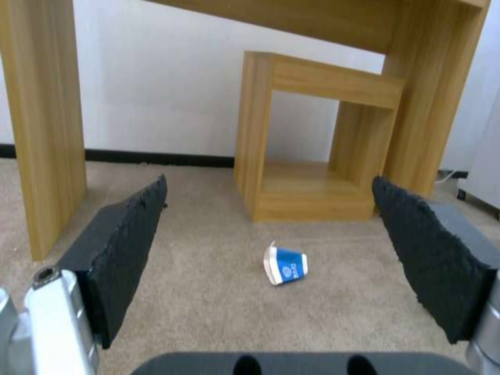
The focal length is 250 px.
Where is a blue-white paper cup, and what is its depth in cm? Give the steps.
Position in the image: (285, 266)
Opposite edges: (264, 266), (305, 256)
Size in the image = √((305 − 264)² + (266 − 256)²) = 42 px
True size ≈ 12.6 cm
Distance from the camera = focal length × true size ÷ size in the image = 250 × 12.6 ÷ 42 = 75.0 cm
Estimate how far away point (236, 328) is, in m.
0.59
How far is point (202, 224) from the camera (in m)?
0.92
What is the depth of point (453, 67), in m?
0.86
